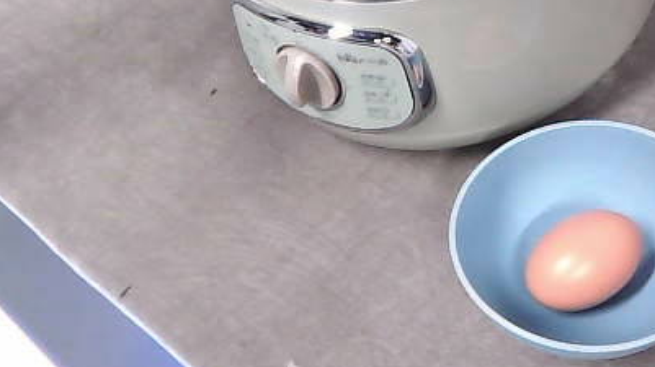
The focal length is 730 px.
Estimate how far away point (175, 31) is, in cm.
55.5
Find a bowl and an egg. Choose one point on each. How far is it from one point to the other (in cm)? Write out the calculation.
Bowl: at (564, 170), depth: about 37.5 cm
Egg: at (585, 260), depth: about 34.9 cm
Offset across the image: about 4.6 cm
Depth offset = 37.5 - 34.9 = 2.6 cm
Total distance = sqrt(offset across the image^2 + depth offset^2) = sqrt(4.6^2 + 2.6^2) = 5.3 cm
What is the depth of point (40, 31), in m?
0.60
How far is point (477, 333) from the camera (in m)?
0.38
